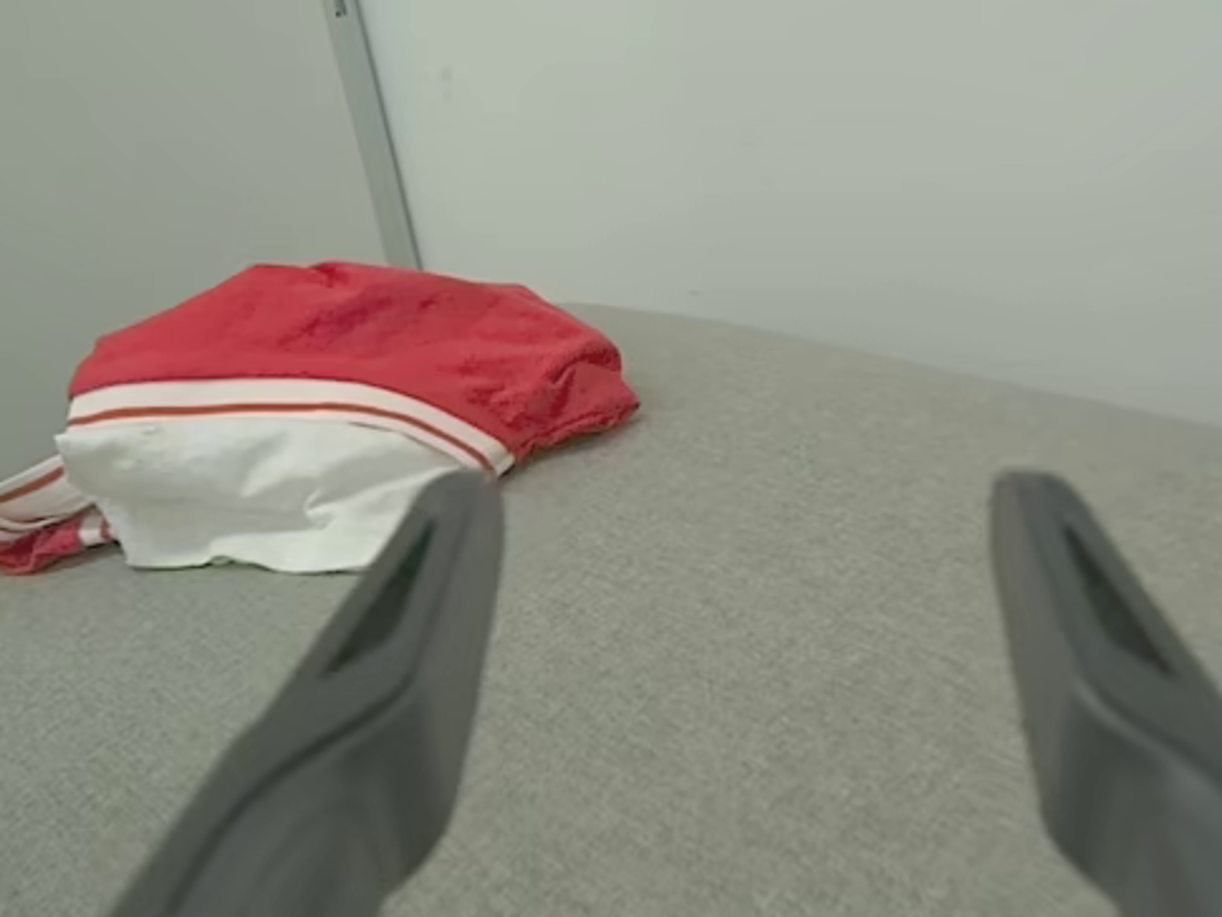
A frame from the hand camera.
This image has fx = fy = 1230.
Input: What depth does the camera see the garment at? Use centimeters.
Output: It's 44.5 centimetres away.
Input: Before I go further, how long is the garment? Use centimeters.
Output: Roughly 20.0 centimetres.
